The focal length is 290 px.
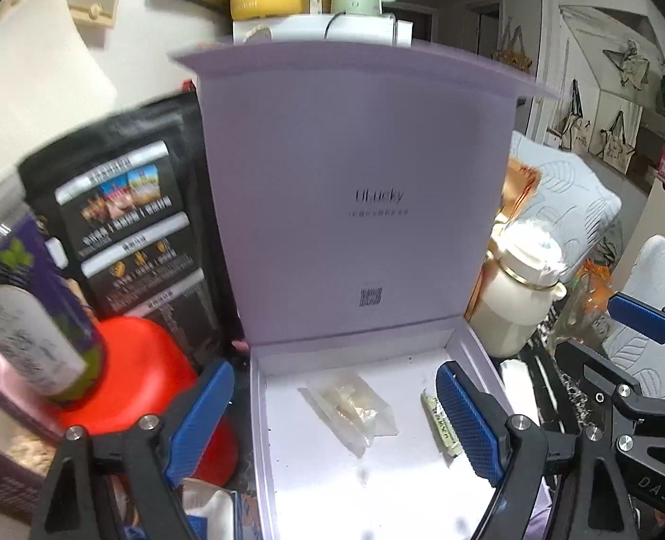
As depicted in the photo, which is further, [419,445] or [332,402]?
[332,402]

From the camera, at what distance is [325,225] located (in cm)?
20.0

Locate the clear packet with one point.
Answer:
(350,407)

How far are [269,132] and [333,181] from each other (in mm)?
52

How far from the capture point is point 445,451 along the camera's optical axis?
22.1 cm

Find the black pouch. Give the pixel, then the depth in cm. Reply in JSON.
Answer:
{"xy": [130, 228], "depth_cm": 16.1}

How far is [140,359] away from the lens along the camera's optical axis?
0.131 metres

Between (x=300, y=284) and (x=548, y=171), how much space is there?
26.30 inches

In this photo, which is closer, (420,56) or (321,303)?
(420,56)

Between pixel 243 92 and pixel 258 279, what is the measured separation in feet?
0.439

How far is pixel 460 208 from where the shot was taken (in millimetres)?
210

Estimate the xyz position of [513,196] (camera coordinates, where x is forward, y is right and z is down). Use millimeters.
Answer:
(214, 158, -66)

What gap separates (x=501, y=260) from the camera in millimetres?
253

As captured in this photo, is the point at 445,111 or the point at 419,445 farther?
the point at 419,445

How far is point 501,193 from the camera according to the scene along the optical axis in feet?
0.727

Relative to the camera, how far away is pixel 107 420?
10.0 centimetres

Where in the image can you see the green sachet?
(440,417)

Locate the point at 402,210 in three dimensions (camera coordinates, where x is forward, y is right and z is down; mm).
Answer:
(203, 50, -44)

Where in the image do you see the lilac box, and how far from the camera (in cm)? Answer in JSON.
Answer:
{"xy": [258, 388], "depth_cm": 23.6}

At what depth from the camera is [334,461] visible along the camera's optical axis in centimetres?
21.9

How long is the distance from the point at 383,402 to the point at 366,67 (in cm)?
28.5
